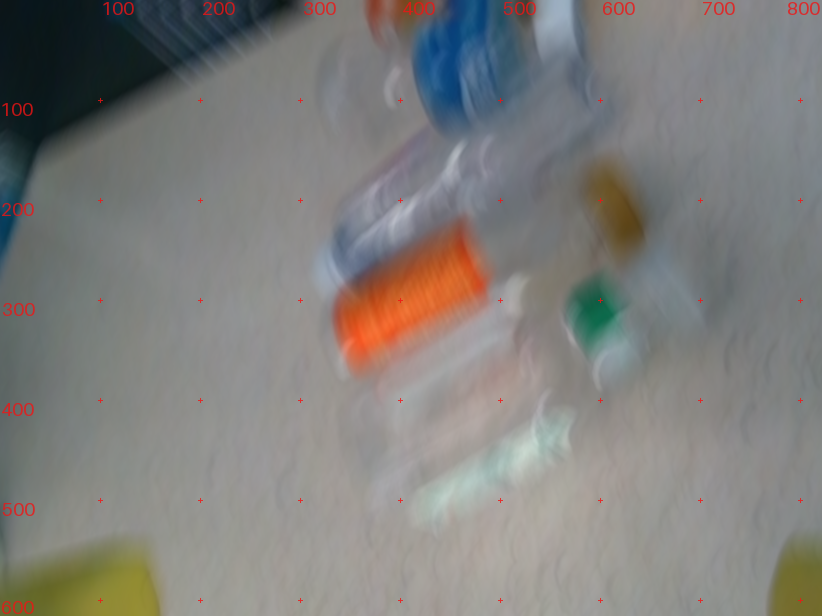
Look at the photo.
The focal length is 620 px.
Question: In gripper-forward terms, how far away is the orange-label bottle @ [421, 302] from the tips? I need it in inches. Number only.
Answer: 7.7

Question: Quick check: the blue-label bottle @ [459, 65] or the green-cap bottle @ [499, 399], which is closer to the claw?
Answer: green-cap bottle

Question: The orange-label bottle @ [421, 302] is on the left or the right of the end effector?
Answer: left

